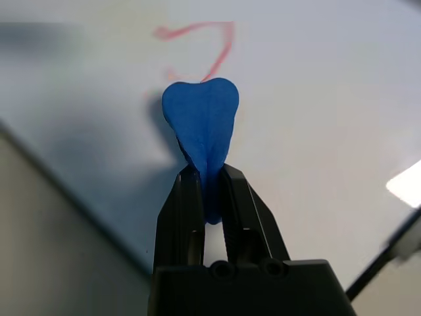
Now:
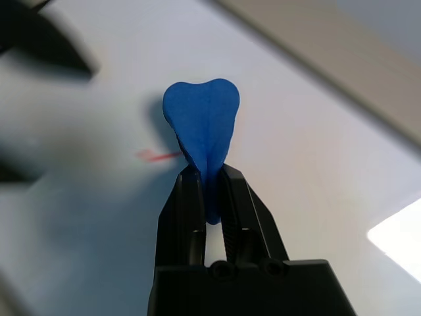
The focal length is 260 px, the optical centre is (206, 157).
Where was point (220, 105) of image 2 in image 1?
moved
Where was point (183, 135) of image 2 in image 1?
moved
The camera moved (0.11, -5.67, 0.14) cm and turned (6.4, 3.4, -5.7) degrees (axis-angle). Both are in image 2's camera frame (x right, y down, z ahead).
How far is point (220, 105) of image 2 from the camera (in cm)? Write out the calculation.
Match in image 1: it moved, so can't triangulate
Estimated depth ≈ 13.7 cm
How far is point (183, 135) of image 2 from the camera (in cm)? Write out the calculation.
Match in image 1: it moved, so can't triangulate
Estimated depth ≈ 12.9 cm
